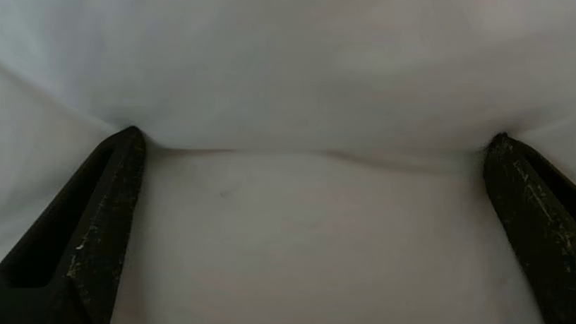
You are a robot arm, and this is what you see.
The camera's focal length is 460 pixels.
<question>In this picture, how far from the camera is the surface at (354,162)?
A. 1.1 inches
B. 4.7 inches
C. 2.2 inches
D. 10.0 inches</question>
<answer>B</answer>
<question>Estimate depth: the surface at (156,147).
A. 2.3 inches
B. 4.8 inches</question>
<answer>B</answer>
<question>Distance of the surface at (173,175) from the lens?
A. 19.2 inches
B. 9.5 inches
C. 4.8 inches</question>
<answer>C</answer>
<question>Compute the depth of the surface at (390,162) in camera coordinates.
A. 2.6 inches
B. 1.4 inches
C. 4.8 inches</question>
<answer>C</answer>
<question>Can you tell how far the surface at (338,314) is from the camera?
A. 4.5 inches
B. 0.5 inches
C. 1.0 inches
D. 2.2 inches</question>
<answer>A</answer>
